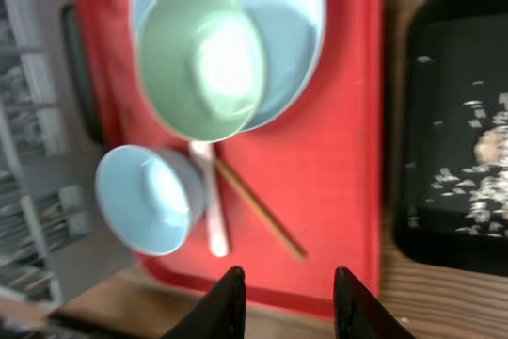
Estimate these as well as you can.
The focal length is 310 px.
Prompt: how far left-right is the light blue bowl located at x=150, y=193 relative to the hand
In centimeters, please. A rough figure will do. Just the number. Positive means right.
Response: -16

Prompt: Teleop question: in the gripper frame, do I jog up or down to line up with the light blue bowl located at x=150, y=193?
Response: down

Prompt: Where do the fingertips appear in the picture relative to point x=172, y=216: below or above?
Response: below

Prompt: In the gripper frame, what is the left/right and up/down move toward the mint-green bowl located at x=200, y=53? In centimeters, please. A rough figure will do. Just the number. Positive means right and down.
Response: -8, -5

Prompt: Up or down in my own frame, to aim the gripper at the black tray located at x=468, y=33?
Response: up

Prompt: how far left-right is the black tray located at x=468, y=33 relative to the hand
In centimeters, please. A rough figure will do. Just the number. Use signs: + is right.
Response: 13

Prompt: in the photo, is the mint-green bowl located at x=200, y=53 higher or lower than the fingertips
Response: higher

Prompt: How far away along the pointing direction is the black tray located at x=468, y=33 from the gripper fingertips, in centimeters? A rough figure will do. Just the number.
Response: 16

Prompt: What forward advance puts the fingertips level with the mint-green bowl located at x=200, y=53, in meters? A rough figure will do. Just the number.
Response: 0.23

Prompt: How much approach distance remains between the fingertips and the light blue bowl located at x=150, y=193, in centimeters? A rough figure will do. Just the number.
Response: 24

